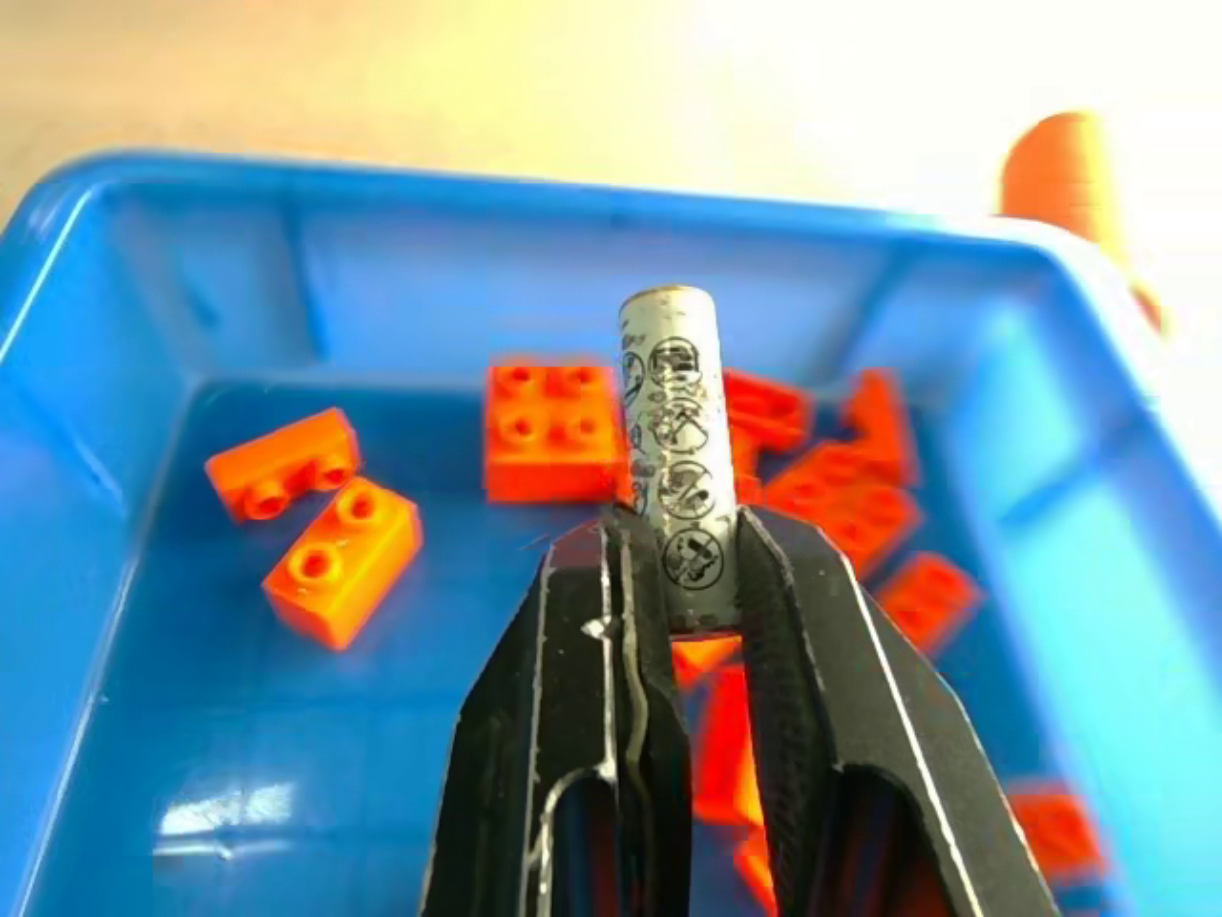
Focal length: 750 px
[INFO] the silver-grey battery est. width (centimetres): 1.3
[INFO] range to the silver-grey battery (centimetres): 10.2
